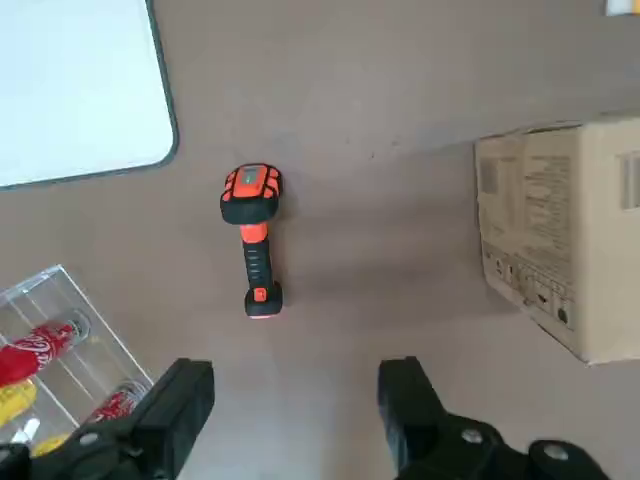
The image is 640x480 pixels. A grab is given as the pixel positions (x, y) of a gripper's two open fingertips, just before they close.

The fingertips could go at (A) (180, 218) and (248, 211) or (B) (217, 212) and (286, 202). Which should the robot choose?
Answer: B

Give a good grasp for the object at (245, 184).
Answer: [[216, 201], [283, 193]]

